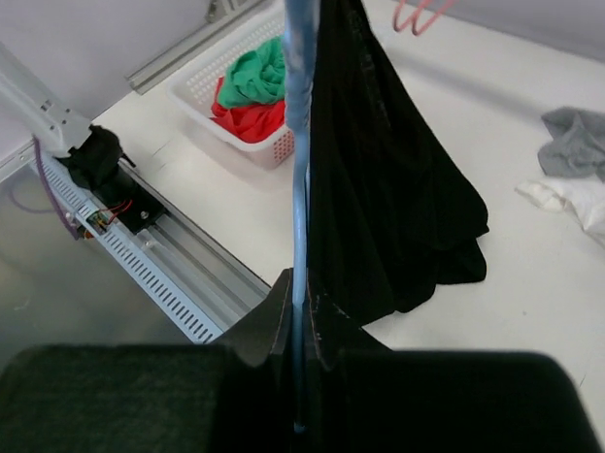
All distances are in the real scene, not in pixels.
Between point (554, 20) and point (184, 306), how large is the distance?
85.1 centimetres

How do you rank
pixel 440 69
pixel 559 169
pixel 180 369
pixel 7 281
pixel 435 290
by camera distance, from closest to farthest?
pixel 180 369, pixel 435 290, pixel 559 169, pixel 7 281, pixel 440 69

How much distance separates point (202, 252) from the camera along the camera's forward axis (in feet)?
1.97

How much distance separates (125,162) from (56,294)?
269mm

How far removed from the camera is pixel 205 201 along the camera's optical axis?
659 mm

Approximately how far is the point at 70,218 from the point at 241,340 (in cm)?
72.9

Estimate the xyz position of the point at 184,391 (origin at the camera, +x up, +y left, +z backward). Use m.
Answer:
(-0.014, 0.010, -0.031)

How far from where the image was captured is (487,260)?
53.2cm

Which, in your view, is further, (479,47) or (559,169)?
(479,47)

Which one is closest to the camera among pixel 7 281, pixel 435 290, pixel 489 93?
pixel 435 290

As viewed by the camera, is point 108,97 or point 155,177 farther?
point 108,97

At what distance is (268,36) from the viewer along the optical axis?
2.547 ft

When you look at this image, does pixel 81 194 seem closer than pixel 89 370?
No

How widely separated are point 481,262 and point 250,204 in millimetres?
366

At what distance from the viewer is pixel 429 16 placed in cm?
83.6

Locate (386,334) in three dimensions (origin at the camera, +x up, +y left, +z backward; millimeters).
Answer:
(-143, -111, -501)

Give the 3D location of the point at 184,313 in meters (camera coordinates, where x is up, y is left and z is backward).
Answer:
(-0.128, 0.174, -0.553)

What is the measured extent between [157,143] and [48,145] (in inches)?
9.45

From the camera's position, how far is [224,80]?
2.250ft

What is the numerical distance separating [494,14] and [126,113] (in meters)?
0.81

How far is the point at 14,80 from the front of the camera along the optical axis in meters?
0.46

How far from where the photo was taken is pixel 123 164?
0.70 metres

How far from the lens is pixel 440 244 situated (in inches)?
19.43
